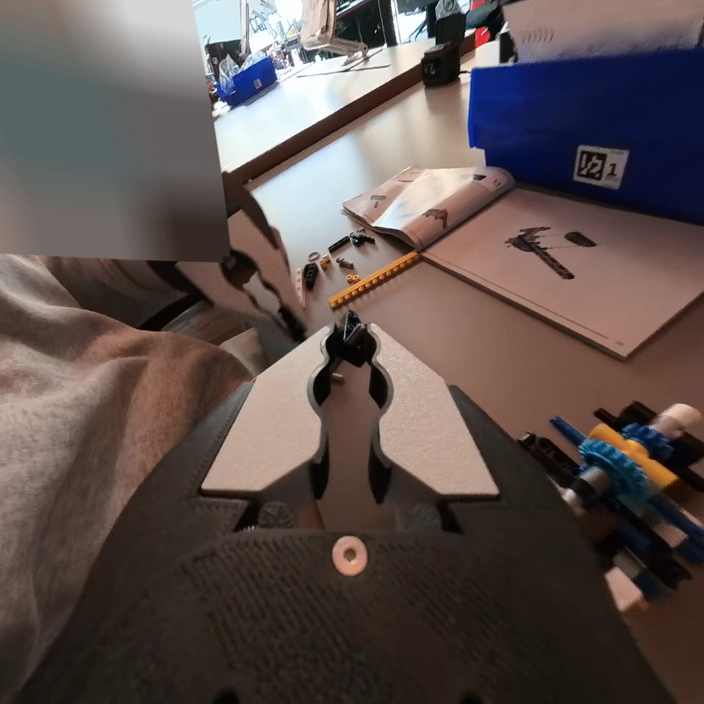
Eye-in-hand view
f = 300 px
[INFO] pixel (218, 702) depth (from camera) (centimetres): 4
[INFO] Distance (pixel (536, 473), pixel (394, 56)) (centimetres): 122
[INFO] pixel (9, 655) vs pixel (249, 462) farther: pixel (9, 655)
[INFO] pixel (375, 484) to pixel (249, 462) dist (centimetres): 12
[INFO] distance camera to pixel (394, 56) (centimetres): 88
[INFO] pixel (536, 473) camera depth (centimetres): 7
[INFO] farther of pixel (482, 107) and pixel (375, 484): pixel (482, 107)
[INFO] pixel (9, 655) to pixel (482, 107) straight line (centimetres): 49
